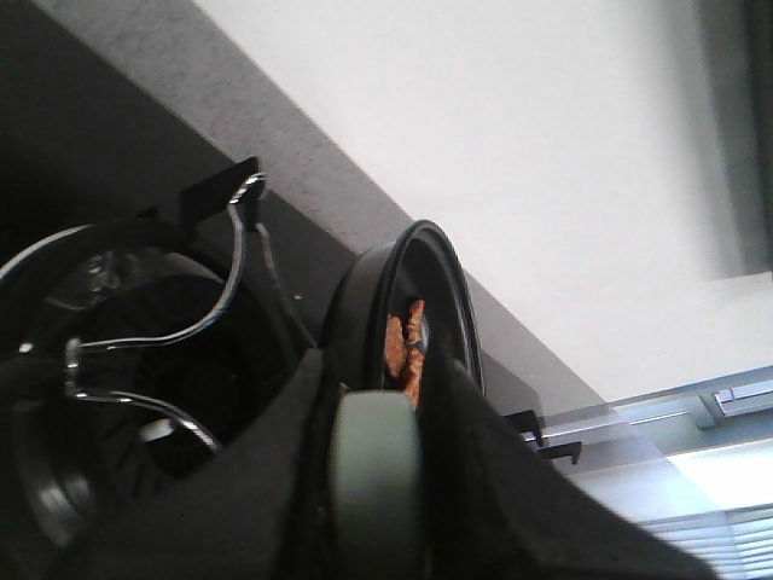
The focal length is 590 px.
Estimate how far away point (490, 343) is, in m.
0.696
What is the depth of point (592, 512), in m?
0.070
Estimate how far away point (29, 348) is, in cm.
21.0
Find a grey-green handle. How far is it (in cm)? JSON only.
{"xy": [376, 473], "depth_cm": 9.3}
